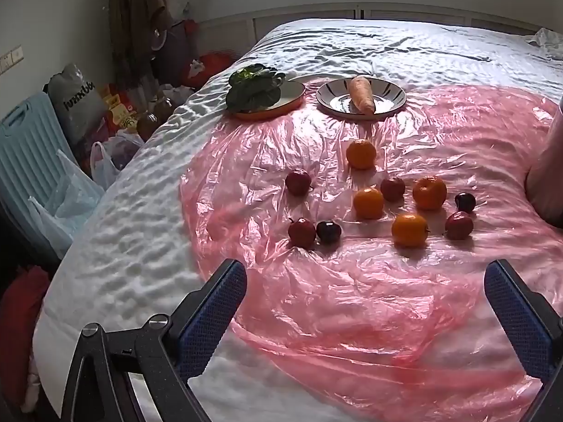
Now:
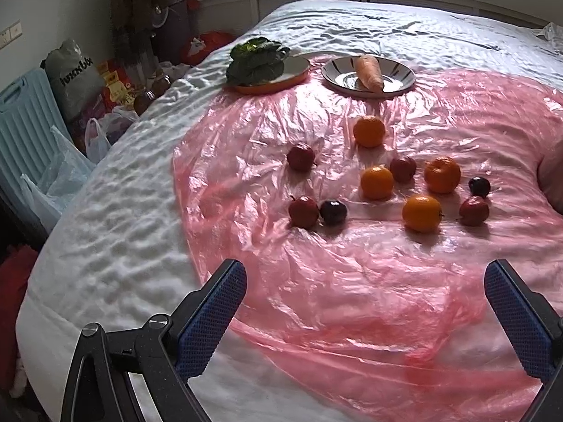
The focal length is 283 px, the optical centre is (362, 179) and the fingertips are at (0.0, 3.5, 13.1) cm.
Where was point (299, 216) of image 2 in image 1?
[297, 237]
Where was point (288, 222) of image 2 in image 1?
[288, 242]
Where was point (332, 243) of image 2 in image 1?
[328, 260]
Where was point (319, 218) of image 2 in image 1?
[316, 238]
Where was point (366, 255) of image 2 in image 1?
[357, 270]
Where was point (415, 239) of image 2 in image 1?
[403, 254]
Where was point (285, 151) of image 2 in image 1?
[284, 176]
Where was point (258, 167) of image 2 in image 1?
[260, 192]
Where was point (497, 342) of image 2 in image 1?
[478, 344]
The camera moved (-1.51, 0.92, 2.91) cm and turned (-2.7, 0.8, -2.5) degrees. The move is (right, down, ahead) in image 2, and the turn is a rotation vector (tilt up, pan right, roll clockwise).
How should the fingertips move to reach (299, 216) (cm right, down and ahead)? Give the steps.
Same point in image 1: (297, 237)
Lens distortion: small
Corrected for the turn = (297, 237) rotated by (2.7, -0.8, 2.5) degrees = (291, 220)
Disparity in x = 291 - 299 = -8 px, too small to triangulate
Depth ~ 28.1 cm
Right of the camera ~ -6.4 cm
Down from the camera ~ 3.8 cm
From the fingertips = (right, down, depth) - fingertips = (-6.4, 3.8, 28.1) - (0.0, 3.5, 13.1) = (-6.4, 0.3, 15.0) cm
Between the fingers? no
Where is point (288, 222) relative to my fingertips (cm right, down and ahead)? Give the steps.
Same point in image 1: (288, 242)
Lens distortion: small
Corrected for the turn = (288, 242) rotated by (2.7, -0.8, 2.5) degrees = (282, 225)
Disparity in x = 282 - 288 = -6 px, too small to triangulate
Depth ~ 28.0 cm
Right of the camera ~ -7.6 cm
Down from the camera ~ 4.3 cm
From the fingertips = (right, down, depth) - fingertips = (-7.6, 4.3, 28.0) - (0.0, 3.5, 13.1) = (-7.6, 0.8, 14.9) cm
Between the fingers? no
